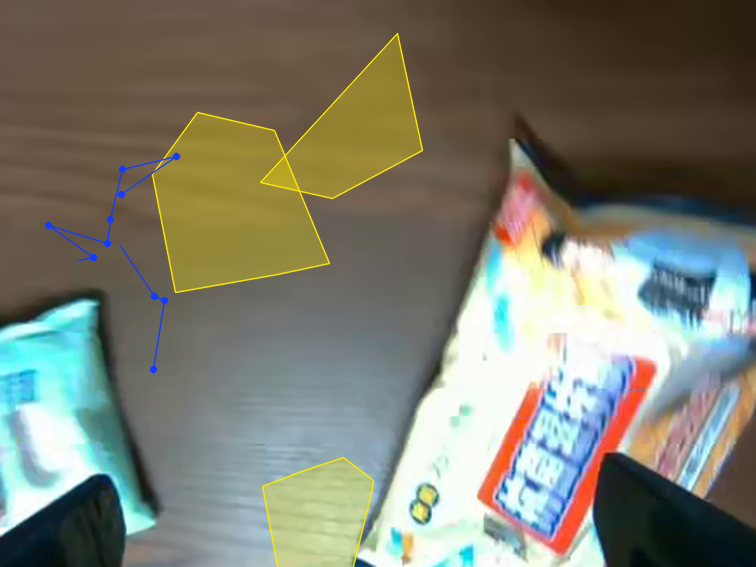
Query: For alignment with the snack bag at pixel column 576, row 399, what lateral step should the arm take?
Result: Right: 9.4 cm
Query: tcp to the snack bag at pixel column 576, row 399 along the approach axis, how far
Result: 12.1 cm
